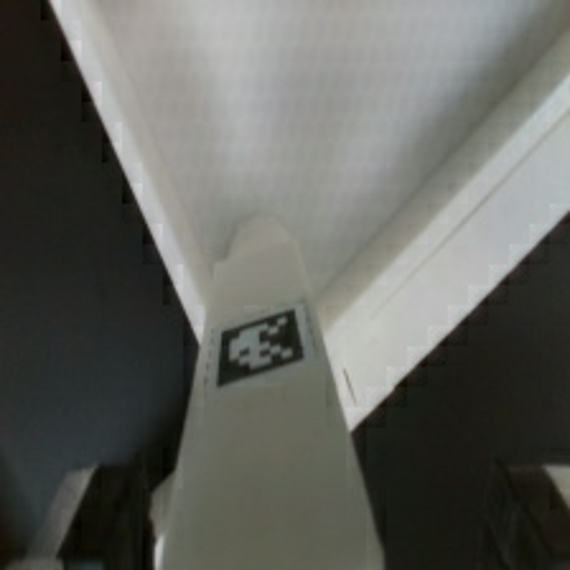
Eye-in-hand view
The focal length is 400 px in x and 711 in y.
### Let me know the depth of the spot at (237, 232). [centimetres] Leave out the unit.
17

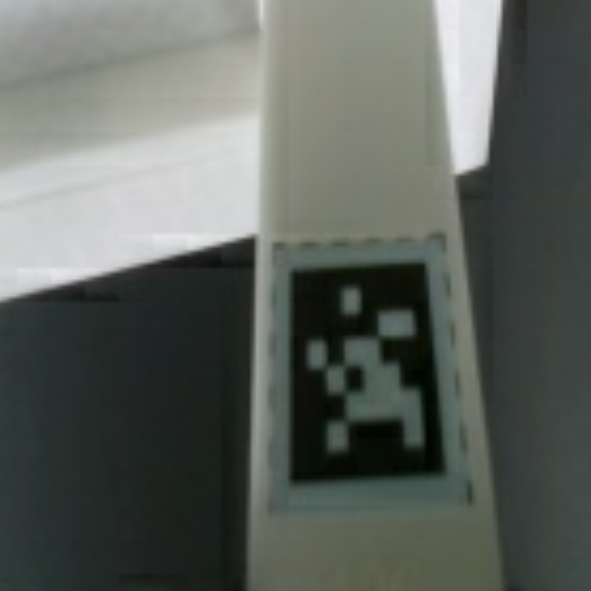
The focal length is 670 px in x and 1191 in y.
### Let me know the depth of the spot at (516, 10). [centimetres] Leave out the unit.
23

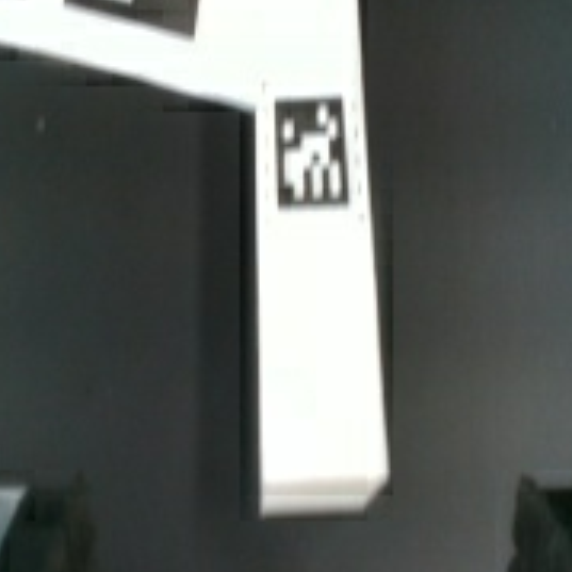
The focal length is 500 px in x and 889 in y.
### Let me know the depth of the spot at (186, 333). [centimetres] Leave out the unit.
16

